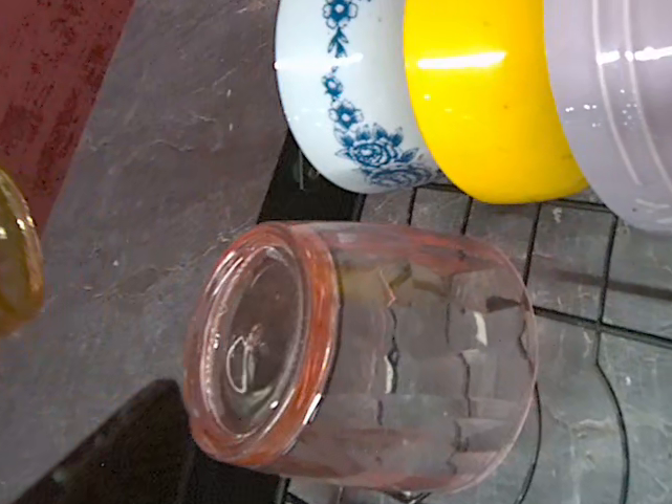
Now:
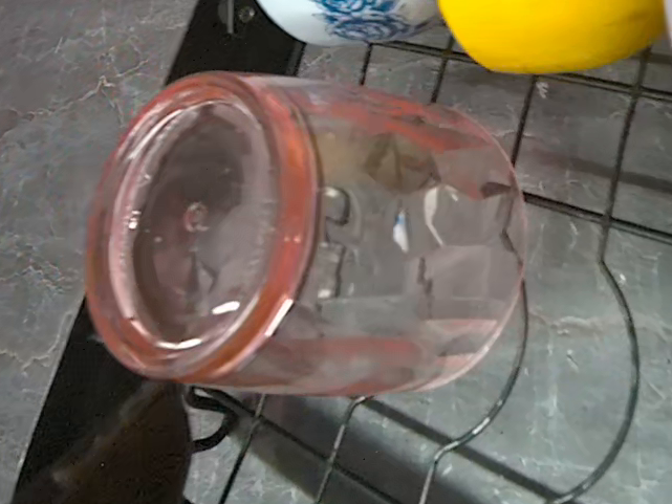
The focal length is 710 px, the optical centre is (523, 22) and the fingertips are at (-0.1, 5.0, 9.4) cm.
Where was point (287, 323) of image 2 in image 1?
[323, 415]
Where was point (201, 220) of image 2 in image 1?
[261, 337]
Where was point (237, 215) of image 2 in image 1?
[286, 331]
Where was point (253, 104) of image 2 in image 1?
[293, 245]
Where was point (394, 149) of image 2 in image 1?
[411, 274]
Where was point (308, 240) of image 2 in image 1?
[332, 347]
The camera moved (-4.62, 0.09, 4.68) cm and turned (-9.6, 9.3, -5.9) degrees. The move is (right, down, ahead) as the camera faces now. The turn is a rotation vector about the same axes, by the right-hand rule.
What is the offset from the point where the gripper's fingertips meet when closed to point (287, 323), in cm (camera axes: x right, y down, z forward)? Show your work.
In image 1: (323, 415)
Lens distortion: small
Corrected for the turn = (323, 415) rotated by (9.6, -9.3, 5.9) degrees = (178, 263)
Parallax in x = 178 − 287 = -109 px
Pixels from centre = 178 − 523 = -345 px
Depth = (focal length × move right − pixels from centre × move ahead) / parallax = (710 × (-4.62) − (-345) × 4.68) / (-109) = (-3280.2 − (-1614.6)) / (-109) = -1665.6 / (-109) = 15.3 cm
Right of the camera ≈ -5.1 cm
Down from the camera ≈ 6.1 cm
From the fingertips = (right, down, depth) − fingertips = (-5.1, 6.1, 15.3) − (-0.1, 5.0, 9.4) = (-5.0, 1.1, 5.9) cm
Between the fingers? no
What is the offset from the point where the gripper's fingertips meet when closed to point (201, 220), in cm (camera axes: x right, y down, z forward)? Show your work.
In image 1: (261, 337)
Lens distortion: small
Corrected for the turn = (261, 337) rotated by (9.6, -9.3, 5.9) degrees = (114, 187)
Parallax in x = 114 − 201 = -87 px
Pixels from centre = 114 − 523 = -409 px
Depth = (focal length × move right − pixels from centre × move ahead) / parallax = (710 × (-4.62) − (-409) × 4.68) / (-87) = (-3280.2 − (-1914.12)) / (-87) = -1366.08 / (-87) = 15.7 cm
Right of the camera ≈ -7.1 cm
Down from the camera ≈ 4.1 cm
From the fingertips = (right, down, depth) − fingertips = (-7.1, 4.1, 15.7) − (-0.1, 5.0, 9.4) = (-7.0, -0.9, 6.3) cm
Between the fingers? no
